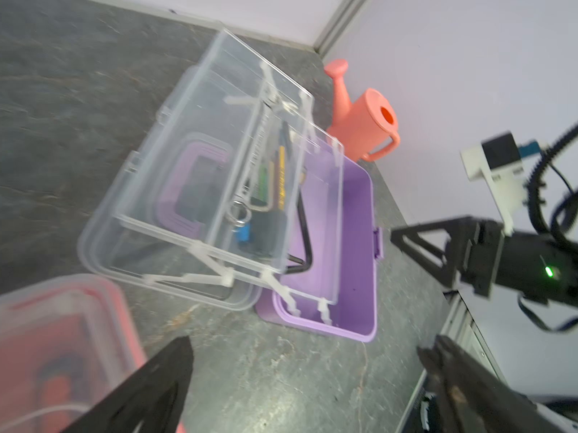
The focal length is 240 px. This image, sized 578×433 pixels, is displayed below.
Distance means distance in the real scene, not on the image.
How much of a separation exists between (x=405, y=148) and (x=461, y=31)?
235 millimetres

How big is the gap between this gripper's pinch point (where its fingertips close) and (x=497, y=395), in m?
0.06

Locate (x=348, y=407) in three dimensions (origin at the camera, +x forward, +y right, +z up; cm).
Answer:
(33.4, 8.3, -24.7)

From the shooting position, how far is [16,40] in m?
0.28

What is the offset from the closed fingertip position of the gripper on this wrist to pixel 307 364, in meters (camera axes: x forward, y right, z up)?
(0.229, 0.019, -0.135)

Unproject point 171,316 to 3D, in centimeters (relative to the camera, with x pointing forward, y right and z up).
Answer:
(26.4, -12.2, -9.8)

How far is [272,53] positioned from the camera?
1.739 ft

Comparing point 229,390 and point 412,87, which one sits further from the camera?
point 412,87

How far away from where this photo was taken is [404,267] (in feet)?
1.70

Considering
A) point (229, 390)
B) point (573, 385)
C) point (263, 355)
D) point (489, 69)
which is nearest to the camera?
point (229, 390)

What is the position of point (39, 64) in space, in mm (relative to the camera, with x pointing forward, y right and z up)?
(282, -272, 156)

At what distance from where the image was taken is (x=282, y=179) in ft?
0.87

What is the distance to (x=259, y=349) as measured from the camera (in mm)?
299

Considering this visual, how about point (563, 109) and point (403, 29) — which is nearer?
point (563, 109)

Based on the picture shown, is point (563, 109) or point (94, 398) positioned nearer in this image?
point (94, 398)

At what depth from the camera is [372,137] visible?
462 millimetres

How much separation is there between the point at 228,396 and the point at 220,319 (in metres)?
0.07

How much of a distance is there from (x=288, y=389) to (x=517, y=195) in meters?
0.31

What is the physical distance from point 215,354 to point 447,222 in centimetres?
26.9

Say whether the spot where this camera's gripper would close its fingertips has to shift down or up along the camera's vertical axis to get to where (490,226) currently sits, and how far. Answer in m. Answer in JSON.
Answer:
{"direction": "up", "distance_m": 0.041}

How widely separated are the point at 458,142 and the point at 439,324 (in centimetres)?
37.7

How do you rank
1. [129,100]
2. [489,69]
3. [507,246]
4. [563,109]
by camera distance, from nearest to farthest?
[507,246], [129,100], [563,109], [489,69]

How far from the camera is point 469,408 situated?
0.235ft

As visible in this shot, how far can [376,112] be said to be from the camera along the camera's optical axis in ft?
1.44

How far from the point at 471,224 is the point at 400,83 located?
48.9cm

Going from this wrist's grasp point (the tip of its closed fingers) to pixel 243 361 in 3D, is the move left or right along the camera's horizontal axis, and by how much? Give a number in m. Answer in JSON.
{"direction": "left", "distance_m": 0.058}

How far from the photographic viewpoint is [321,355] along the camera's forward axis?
340mm
